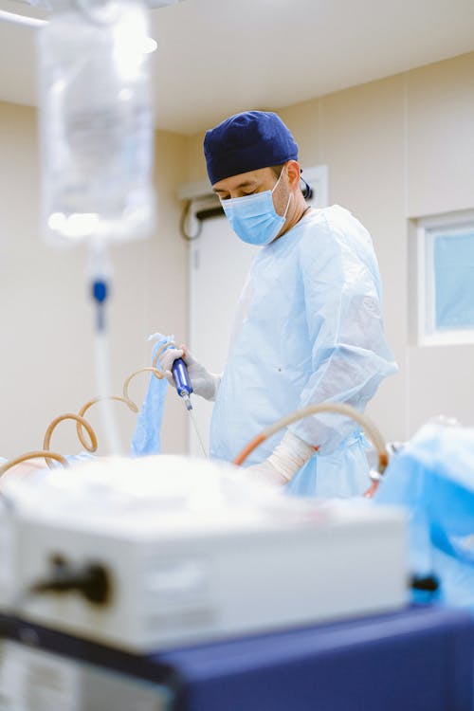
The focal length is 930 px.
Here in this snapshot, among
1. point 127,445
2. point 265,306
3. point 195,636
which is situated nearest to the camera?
point 195,636

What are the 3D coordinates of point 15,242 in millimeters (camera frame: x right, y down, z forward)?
(-1053, -539, 4410)

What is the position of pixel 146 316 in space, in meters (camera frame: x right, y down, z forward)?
(-0.47, -0.21, 4.84)

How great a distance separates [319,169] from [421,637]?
374cm

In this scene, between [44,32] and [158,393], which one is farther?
[158,393]

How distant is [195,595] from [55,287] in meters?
4.04

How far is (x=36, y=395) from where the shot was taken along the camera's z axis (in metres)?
4.43

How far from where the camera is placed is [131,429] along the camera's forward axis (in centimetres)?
466

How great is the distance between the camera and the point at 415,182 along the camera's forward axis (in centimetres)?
388

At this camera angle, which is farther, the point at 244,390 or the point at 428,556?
the point at 244,390

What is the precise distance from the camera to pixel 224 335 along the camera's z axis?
477cm

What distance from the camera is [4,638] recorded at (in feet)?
2.37

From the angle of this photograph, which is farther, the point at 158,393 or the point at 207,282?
the point at 207,282

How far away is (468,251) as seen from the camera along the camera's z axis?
3.83 m

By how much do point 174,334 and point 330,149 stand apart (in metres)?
1.34

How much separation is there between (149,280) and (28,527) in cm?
423

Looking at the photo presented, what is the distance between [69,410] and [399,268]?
1.74m

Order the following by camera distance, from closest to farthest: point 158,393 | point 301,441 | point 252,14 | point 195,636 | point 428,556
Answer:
point 195,636, point 428,556, point 301,441, point 158,393, point 252,14

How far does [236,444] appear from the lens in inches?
73.7

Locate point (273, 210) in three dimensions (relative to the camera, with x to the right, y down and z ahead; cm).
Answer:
(8, -31, 197)

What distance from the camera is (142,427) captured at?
2.31 m

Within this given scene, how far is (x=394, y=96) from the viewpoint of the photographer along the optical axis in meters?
3.98

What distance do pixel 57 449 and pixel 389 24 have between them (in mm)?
2427
